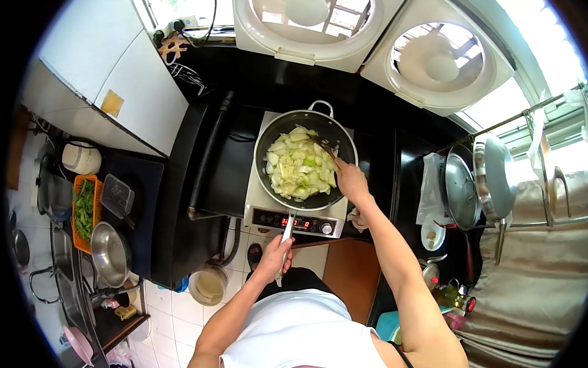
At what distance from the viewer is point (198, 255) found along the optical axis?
109.2 cm

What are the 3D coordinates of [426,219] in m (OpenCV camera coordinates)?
(0.536, 0.141, 0.647)

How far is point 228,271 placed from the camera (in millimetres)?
1290

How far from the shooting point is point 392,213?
67.3 cm

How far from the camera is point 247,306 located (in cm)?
38.2

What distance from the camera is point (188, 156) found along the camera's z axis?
23.59 inches

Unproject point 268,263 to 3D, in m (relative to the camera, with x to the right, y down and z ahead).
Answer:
(-0.065, 0.194, 0.445)

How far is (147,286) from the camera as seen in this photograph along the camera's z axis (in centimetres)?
115.2

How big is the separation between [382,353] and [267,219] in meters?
0.539

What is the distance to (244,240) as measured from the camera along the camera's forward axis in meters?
1.355

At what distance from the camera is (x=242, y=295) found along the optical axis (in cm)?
38.6

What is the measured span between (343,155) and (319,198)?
17.7 cm

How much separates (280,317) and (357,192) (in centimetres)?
33.8

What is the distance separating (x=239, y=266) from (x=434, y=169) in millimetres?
1341

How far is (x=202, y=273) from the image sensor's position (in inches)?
44.51

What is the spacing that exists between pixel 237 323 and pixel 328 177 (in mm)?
517

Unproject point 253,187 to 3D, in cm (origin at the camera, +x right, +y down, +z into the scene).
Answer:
(-13.7, 1.2, 64.7)

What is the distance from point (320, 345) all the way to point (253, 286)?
9.38 inches
